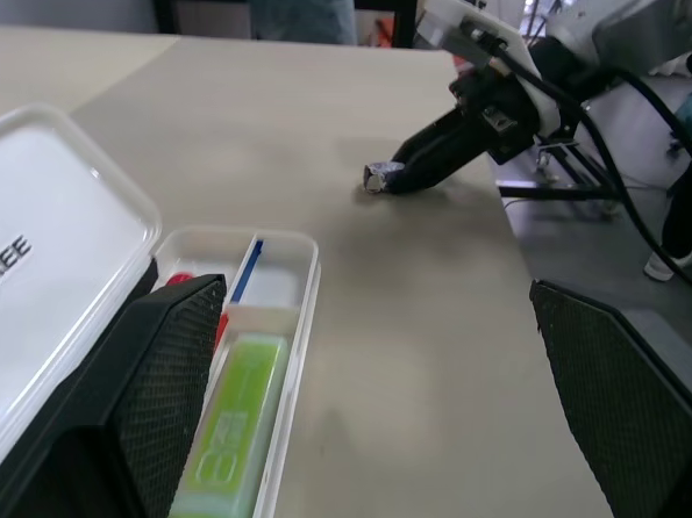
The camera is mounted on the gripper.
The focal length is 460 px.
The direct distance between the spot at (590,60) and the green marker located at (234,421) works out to 267 mm.
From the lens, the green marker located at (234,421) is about 151 mm away.
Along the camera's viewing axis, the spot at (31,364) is 153 mm out.
